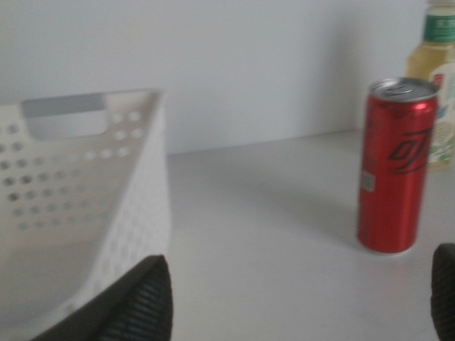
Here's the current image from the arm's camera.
the red can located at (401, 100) lateral offset from the jaws: Right 7.8 cm
the bottle lateral offset from the jaws: Right 15.4 cm
